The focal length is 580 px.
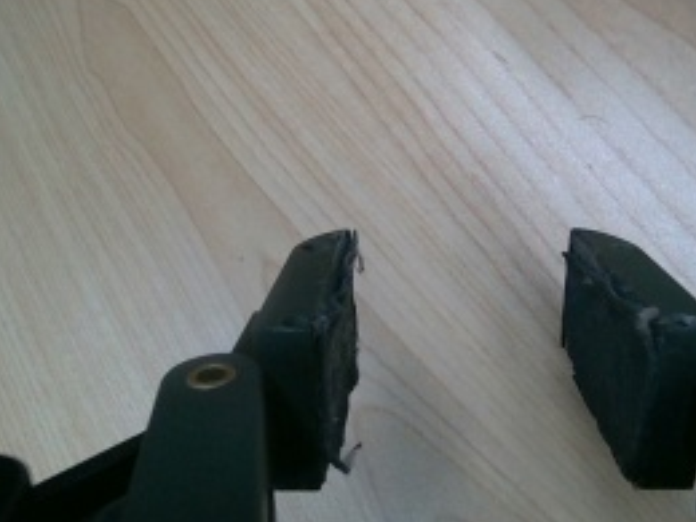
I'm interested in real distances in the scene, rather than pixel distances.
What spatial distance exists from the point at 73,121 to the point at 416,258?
0.13 meters

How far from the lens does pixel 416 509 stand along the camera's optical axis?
12.8 cm

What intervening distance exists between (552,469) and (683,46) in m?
0.10

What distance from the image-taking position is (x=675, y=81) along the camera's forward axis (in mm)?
124

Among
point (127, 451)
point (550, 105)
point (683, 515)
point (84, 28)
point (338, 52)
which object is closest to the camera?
point (127, 451)

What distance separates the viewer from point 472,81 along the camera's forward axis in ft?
0.47

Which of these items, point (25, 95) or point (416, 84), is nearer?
point (416, 84)

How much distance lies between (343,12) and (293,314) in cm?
11.7

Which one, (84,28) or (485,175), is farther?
(84,28)

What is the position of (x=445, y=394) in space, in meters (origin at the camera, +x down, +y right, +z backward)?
(0.030, 0.022, -0.131)

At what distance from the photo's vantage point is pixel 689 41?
12.4 cm

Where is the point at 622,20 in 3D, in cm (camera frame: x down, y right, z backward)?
(-5.8, 6.6, -13.2)

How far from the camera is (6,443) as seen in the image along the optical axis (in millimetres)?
180

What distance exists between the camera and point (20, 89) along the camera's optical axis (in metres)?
0.21

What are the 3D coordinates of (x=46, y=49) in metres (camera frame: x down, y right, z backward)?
(-0.073, -0.102, -0.209)

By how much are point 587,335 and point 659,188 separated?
53 mm

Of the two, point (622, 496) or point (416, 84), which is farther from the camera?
point (416, 84)

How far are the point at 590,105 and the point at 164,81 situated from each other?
126 mm

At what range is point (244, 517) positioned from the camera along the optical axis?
0.05 m

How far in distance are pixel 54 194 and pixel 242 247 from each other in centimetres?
7.3

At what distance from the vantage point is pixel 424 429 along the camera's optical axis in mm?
131

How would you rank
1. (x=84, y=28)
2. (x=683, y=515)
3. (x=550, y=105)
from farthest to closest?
1. (x=84, y=28)
2. (x=550, y=105)
3. (x=683, y=515)

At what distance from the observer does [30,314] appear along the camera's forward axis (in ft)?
0.61
